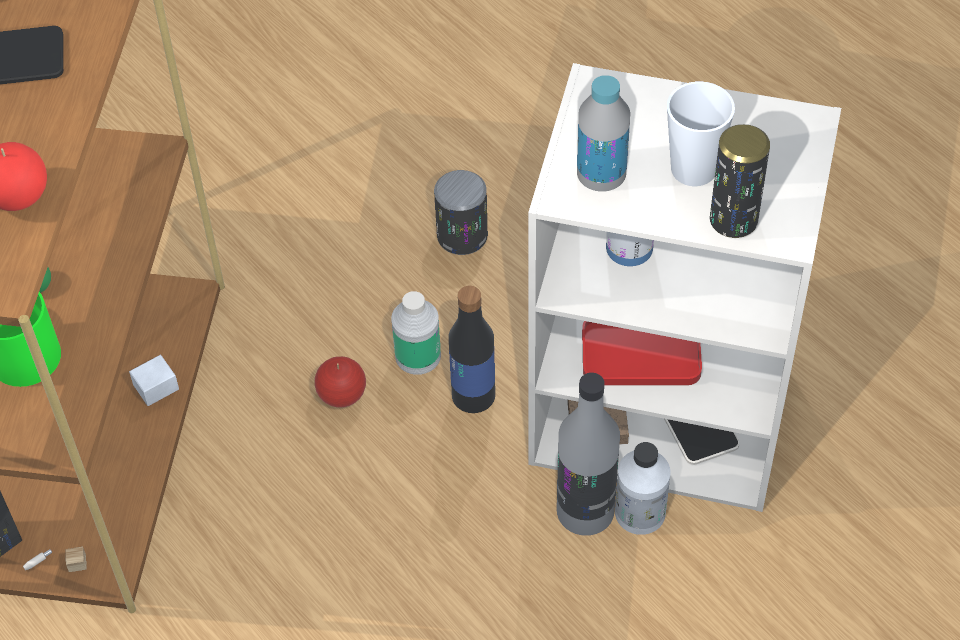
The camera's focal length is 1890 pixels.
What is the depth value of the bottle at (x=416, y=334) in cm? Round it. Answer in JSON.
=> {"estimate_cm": 253}
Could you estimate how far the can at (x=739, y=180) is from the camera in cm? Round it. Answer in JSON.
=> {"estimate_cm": 197}
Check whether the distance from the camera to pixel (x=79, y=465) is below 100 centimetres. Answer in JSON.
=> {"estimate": false}
